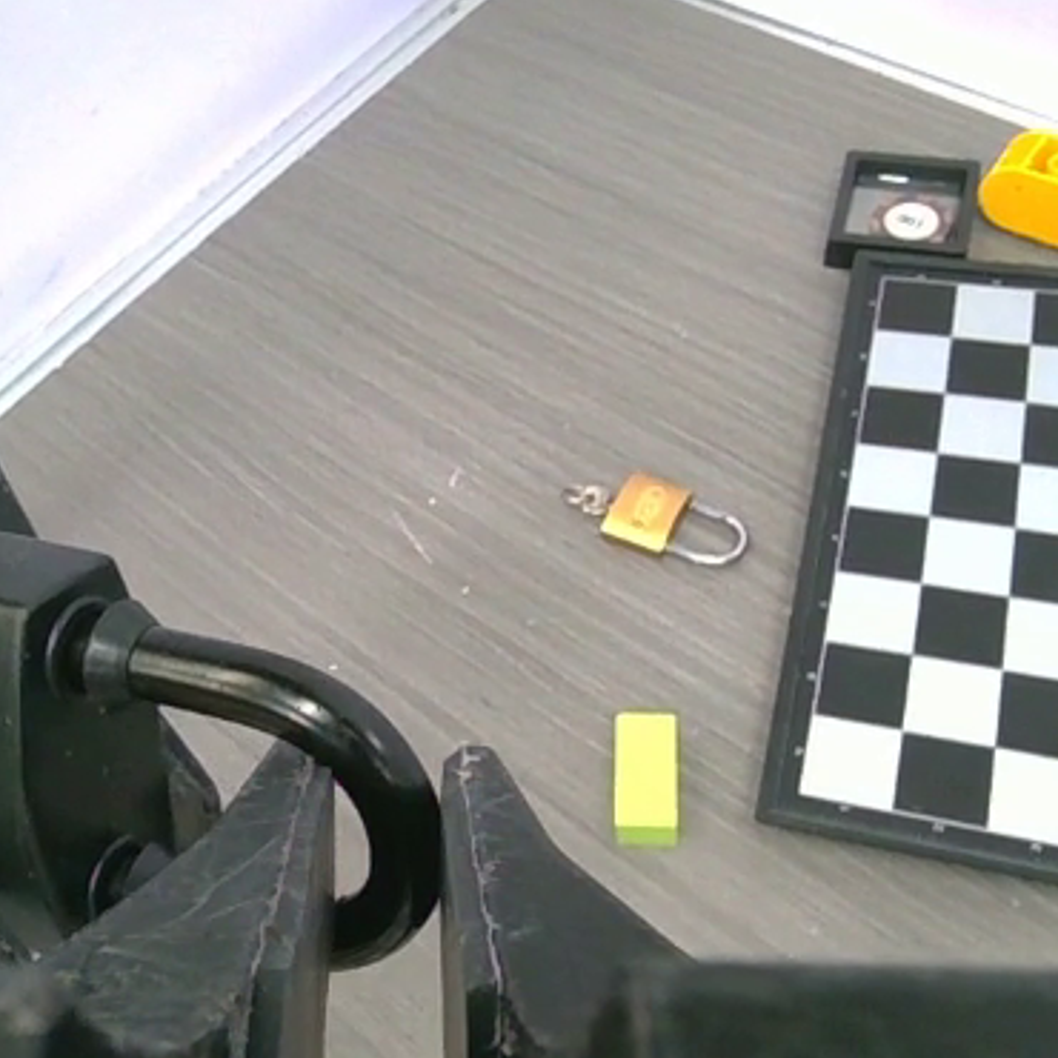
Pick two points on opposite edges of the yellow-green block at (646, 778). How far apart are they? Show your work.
True size ≈ 5.5 cm
Opposite edges: (646, 713), (646, 844)
Apparent size = 844 − 713 = 131 px
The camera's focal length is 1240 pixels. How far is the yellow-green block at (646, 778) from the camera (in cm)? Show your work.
Depth = focal length × true size / apparent size = 1240 × 5.5 / 131 = 52.1 cm
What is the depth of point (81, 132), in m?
0.740
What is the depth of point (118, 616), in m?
0.140
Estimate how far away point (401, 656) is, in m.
0.577
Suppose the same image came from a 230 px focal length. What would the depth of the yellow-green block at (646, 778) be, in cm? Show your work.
Depth = focal length × true size / apparent size = 230 × 5.5 / 131 = 9.7 cm
